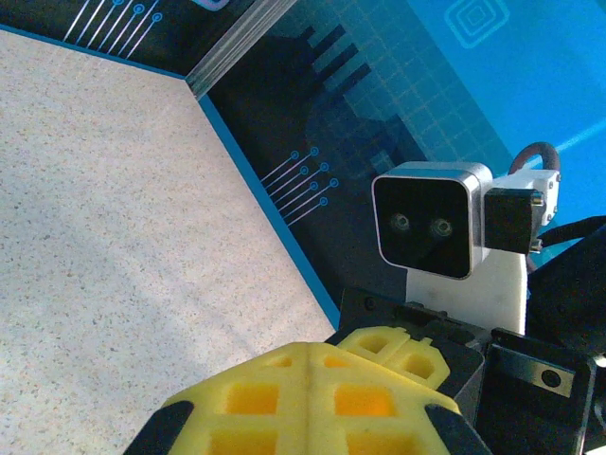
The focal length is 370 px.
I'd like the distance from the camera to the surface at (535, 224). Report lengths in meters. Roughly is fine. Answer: 0.13m.
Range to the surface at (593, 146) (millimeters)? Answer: It's 542mm away.
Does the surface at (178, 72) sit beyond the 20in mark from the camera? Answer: yep
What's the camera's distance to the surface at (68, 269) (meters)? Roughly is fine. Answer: Looks like 0.36m.
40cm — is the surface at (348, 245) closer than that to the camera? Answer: nope
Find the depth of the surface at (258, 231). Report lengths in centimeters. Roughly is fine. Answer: I'd say 66cm.
